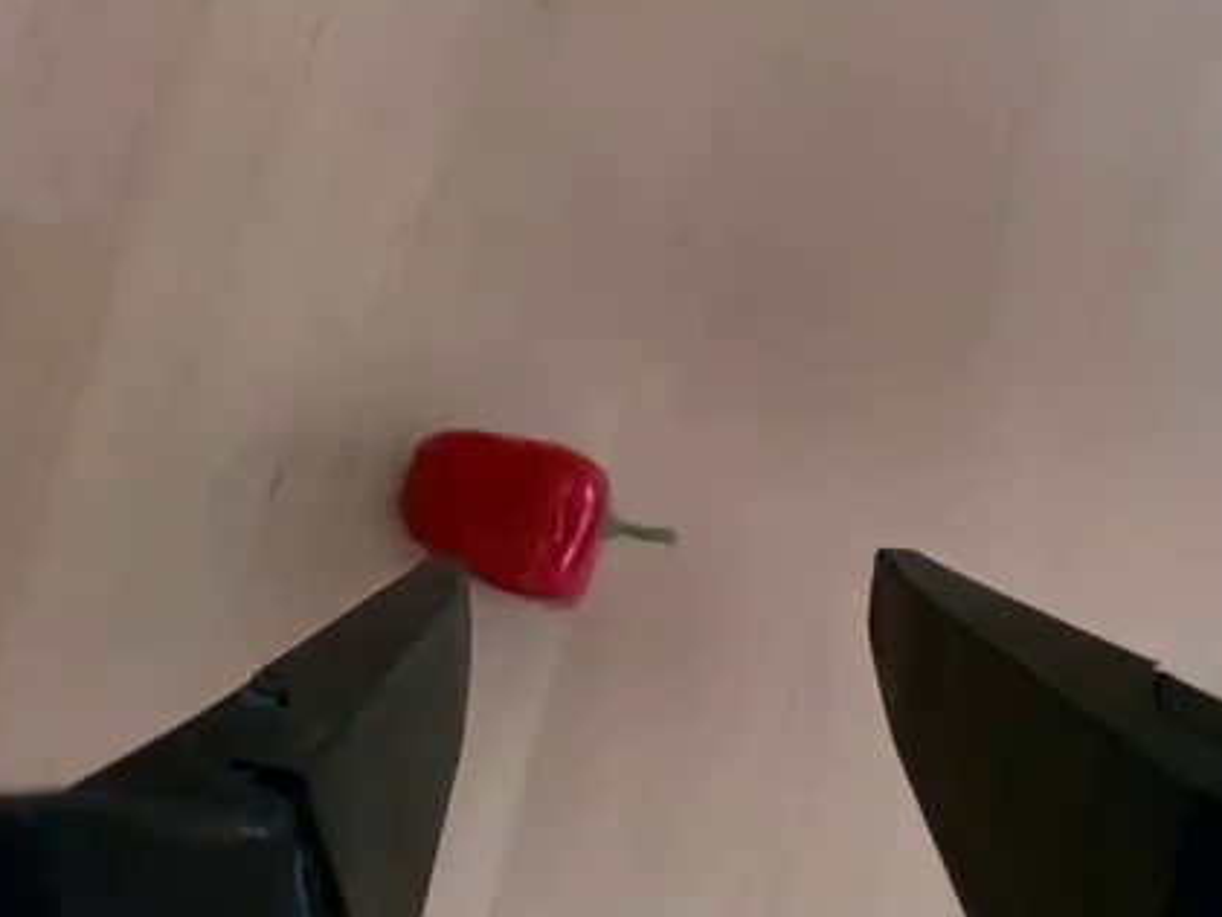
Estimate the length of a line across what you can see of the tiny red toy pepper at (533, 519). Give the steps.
Actual size ≈ 2.6 cm
Edge pixels: (500, 587), (567, 452)
Size in pixels = sqrt((567 - 500)^2 + (587 - 452)^2) = 151 px
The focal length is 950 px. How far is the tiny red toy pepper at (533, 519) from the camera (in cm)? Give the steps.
Distance from the camera = focal length * actual size / size in pixels = 950 * 2.6 / 151 = 16.4 cm
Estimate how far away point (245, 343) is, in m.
0.175
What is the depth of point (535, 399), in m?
0.184
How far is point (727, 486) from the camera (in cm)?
19.0
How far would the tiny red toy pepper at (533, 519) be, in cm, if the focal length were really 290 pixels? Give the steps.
Distance from the camera = focal length * actual size / size in pixels = 290 * 2.6 / 151 = 5.0 cm
